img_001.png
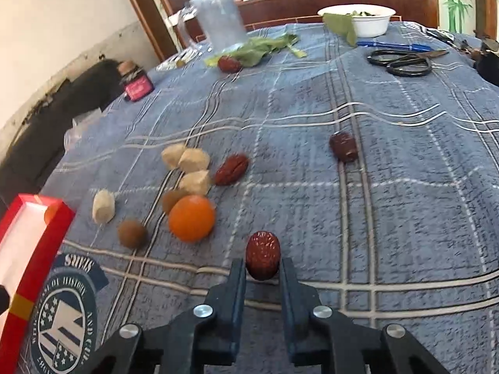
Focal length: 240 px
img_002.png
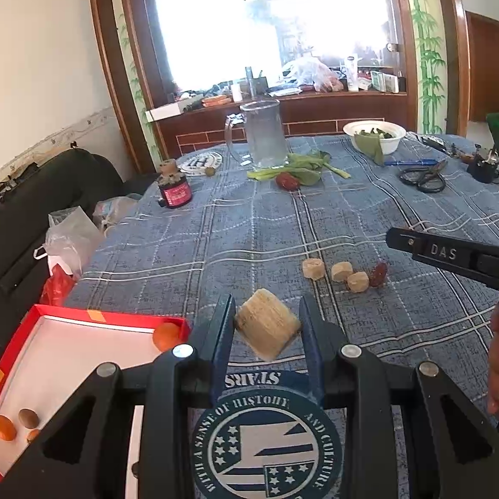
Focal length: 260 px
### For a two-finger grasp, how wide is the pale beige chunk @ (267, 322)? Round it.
3 centimeters

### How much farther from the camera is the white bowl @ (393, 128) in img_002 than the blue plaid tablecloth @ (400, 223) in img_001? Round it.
43 centimeters

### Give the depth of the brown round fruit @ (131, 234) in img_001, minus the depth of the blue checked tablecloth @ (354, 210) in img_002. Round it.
-22 centimeters

